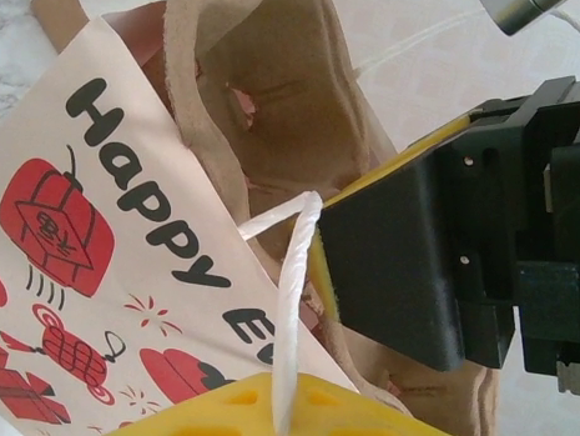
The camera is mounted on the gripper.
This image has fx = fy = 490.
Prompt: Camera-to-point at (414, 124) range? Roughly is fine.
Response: 56 centimetres

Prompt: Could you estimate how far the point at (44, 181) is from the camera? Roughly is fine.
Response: 15 centimetres

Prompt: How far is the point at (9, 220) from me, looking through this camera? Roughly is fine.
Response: 17 centimetres

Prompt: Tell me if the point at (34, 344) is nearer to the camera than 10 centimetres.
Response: no

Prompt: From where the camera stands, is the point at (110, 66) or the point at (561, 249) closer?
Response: the point at (561, 249)

